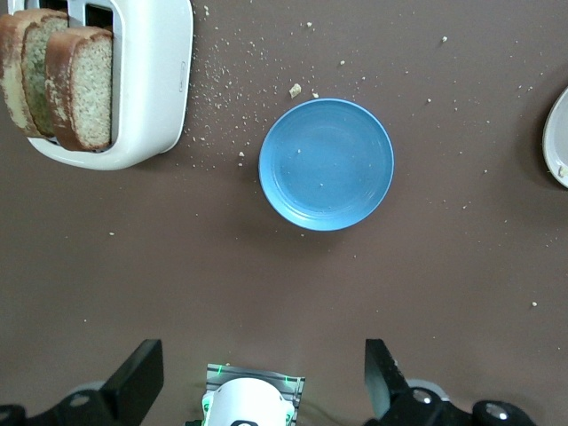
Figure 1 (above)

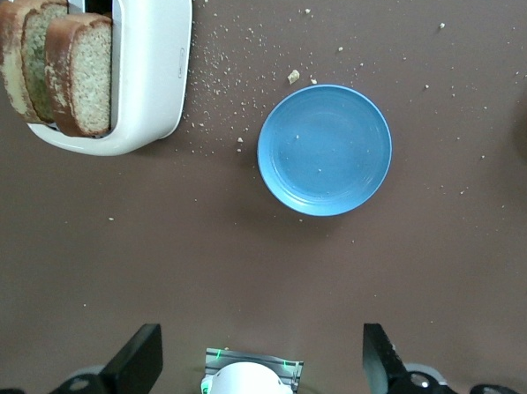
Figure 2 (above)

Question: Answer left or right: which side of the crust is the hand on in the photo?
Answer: right

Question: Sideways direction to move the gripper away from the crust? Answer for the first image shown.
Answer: right

